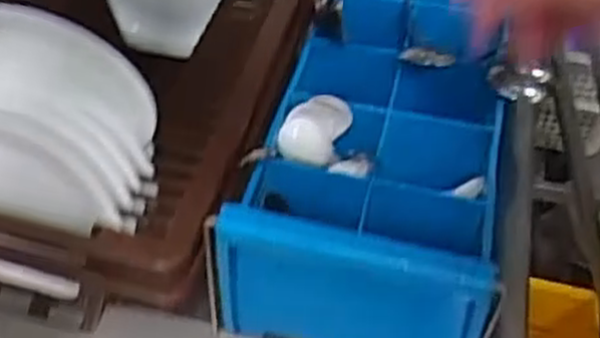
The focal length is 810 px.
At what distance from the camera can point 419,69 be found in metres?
0.793

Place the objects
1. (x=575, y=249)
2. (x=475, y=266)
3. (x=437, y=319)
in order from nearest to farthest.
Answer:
1. (x=475, y=266)
2. (x=437, y=319)
3. (x=575, y=249)

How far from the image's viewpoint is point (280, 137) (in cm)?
78.4

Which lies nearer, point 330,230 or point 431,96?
point 330,230

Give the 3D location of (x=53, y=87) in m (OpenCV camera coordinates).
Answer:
(-0.191, -0.063, 0.609)

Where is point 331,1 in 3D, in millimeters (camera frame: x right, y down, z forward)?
(32, -172, 831)

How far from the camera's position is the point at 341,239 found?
23.60 inches

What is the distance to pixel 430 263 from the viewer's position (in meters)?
0.588

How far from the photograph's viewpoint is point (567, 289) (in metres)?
1.257

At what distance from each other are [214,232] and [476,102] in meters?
0.310

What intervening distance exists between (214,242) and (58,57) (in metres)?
0.185

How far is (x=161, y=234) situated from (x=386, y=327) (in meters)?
0.197

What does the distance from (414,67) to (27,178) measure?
0.379 m

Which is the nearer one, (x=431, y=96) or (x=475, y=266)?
(x=475, y=266)

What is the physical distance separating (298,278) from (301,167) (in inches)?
3.78

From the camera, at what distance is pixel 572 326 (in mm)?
1271

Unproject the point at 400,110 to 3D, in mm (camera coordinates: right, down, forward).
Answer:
(94, -56, 784)

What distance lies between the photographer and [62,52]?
589 millimetres

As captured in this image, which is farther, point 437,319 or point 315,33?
point 315,33

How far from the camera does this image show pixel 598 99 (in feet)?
3.394

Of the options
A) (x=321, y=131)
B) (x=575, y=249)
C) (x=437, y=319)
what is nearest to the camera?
(x=437, y=319)

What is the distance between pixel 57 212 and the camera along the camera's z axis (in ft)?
2.156

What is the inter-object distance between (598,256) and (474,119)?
0.560 meters
